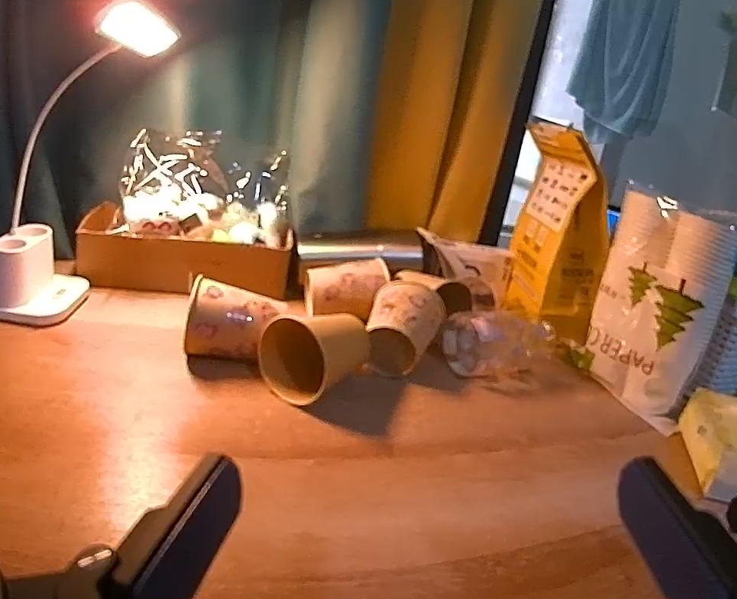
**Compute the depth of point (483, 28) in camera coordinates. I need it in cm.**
around 50.0 centimeters

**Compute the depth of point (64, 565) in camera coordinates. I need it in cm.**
around 18.3 centimeters

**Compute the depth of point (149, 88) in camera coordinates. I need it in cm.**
around 49.4 centimeters

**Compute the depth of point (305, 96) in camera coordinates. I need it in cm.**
around 52.9 centimeters

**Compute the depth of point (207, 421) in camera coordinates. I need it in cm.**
around 32.4 centimeters

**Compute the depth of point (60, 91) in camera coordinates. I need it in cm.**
around 36.3 centimeters

